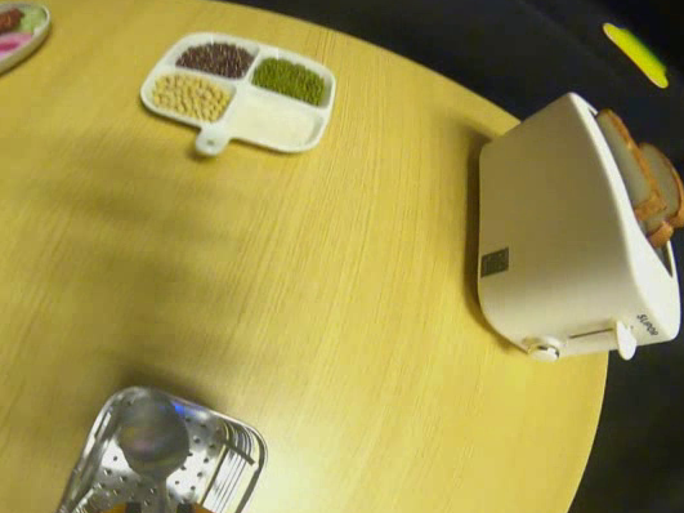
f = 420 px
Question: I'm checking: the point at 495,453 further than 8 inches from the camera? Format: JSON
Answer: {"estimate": true}

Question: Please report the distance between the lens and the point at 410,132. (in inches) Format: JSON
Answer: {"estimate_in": 15.7}

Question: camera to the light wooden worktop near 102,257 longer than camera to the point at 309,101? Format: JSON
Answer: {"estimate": false}

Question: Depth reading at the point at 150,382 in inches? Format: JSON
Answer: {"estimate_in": 8.8}

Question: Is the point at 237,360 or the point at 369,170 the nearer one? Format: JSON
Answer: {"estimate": "point at 237,360"}

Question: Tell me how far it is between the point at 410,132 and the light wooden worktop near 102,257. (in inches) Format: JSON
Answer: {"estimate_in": 12.1}

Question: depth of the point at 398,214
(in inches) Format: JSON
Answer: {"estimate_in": 13.6}

